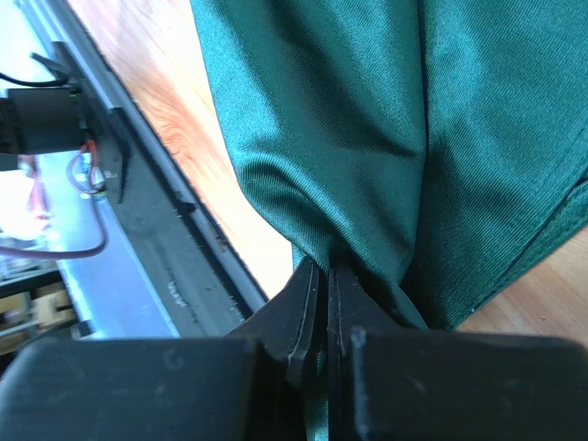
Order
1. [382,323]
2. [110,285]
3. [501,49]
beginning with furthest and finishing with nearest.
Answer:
[110,285]
[501,49]
[382,323]

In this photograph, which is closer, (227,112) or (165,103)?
(227,112)

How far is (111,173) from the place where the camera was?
1.306 ft

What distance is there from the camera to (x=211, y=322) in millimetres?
313

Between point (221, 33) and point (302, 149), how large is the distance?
0.154ft

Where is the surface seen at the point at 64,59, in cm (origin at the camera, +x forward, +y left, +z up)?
(43.8, 24.4, 17.2)

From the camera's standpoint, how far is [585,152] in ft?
0.317

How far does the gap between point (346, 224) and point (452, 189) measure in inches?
1.52

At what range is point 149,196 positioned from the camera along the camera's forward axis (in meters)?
0.356

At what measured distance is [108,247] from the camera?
20.04 inches

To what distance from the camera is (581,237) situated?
10.3 centimetres

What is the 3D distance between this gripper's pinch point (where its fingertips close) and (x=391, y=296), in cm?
3.2

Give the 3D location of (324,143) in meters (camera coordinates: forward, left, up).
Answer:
(0.124, -0.010, 0.024)

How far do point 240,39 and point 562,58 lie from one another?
0.093 m

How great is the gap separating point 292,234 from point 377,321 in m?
0.051

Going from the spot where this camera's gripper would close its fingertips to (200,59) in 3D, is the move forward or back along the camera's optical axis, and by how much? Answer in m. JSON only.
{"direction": "forward", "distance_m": 0.090}

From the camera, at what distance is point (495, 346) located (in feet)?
0.105

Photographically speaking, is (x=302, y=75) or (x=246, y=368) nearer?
(x=246, y=368)

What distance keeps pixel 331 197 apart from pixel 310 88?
3.7 centimetres

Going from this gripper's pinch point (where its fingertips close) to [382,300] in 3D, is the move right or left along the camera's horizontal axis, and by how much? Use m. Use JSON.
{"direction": "right", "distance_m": 0.019}

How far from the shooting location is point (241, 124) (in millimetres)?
130

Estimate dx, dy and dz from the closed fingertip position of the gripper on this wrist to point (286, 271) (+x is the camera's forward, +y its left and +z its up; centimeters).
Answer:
(7.2, 1.4, -1.2)

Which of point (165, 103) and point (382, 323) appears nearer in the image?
point (382, 323)

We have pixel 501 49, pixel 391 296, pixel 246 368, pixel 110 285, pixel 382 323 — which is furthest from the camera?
pixel 110 285

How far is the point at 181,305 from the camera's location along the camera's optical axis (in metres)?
0.348

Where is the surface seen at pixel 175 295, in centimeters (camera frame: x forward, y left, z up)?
(35.0, 10.2, -6.5)

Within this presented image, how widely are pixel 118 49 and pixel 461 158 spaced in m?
0.318
